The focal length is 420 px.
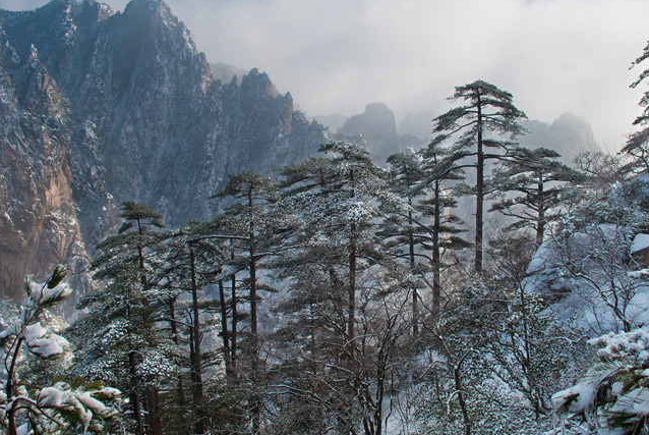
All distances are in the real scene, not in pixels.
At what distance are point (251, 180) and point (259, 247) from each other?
9.01ft

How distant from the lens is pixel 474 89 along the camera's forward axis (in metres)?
15.9

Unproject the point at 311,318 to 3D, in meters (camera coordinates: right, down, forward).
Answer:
(-0.37, 3.30, 14.24)

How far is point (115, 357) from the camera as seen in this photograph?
1262 cm

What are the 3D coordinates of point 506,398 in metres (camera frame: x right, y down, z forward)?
(4.12, 4.08, 9.45)

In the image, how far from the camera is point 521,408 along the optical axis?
29.9 ft

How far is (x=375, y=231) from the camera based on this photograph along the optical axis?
15.3 meters

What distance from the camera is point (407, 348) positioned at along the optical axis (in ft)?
39.1

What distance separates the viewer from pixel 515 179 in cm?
1945

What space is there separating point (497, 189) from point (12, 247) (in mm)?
87788

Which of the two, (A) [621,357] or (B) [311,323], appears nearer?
(A) [621,357]

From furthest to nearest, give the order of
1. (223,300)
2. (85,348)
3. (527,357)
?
(223,300) → (85,348) → (527,357)

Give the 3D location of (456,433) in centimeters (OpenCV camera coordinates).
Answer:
(274, 443, 875)

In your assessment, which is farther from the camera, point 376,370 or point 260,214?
point 260,214

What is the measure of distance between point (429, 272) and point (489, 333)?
7.07 metres

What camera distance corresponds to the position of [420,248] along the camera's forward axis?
20.1 meters

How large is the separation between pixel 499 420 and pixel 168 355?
1002cm

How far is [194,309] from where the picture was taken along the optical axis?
658 inches

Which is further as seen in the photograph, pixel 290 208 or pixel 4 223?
pixel 4 223

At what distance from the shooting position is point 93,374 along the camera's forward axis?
12.0 meters

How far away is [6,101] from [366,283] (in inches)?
3563

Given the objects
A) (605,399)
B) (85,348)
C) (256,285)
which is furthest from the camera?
(256,285)

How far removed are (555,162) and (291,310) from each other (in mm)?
11725
